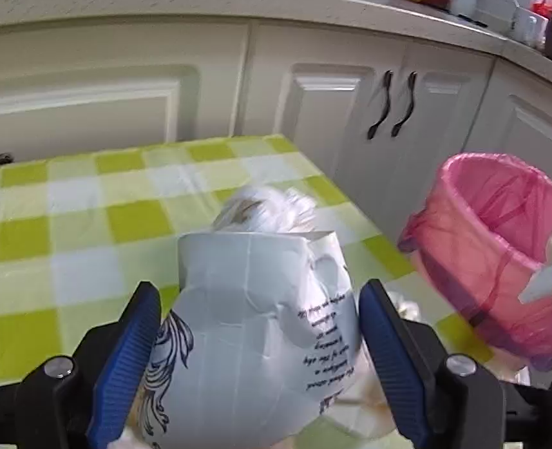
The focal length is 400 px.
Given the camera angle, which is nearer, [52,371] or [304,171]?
[52,371]

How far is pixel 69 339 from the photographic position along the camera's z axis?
24.4 centimetres

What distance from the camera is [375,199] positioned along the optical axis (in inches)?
32.45

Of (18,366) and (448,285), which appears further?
(448,285)

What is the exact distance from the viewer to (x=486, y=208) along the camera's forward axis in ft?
1.612

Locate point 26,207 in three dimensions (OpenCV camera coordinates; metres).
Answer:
(-0.245, -0.013, 0.335)

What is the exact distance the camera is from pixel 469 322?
342 millimetres

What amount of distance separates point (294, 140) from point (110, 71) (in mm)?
305

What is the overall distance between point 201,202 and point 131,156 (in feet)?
0.393

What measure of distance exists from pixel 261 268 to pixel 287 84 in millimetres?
485

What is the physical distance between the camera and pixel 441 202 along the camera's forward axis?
0.367 m

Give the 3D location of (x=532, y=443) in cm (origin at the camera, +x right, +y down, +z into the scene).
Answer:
(5.5, 4.8, 6.2)

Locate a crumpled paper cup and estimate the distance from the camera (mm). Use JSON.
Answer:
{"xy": [263, 347], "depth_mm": 96}

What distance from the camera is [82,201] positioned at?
14.16 inches

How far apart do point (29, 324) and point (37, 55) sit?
28.6cm

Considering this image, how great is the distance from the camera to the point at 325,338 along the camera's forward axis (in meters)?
0.101

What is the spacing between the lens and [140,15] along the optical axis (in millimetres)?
374

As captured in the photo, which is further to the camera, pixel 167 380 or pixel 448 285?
pixel 448 285
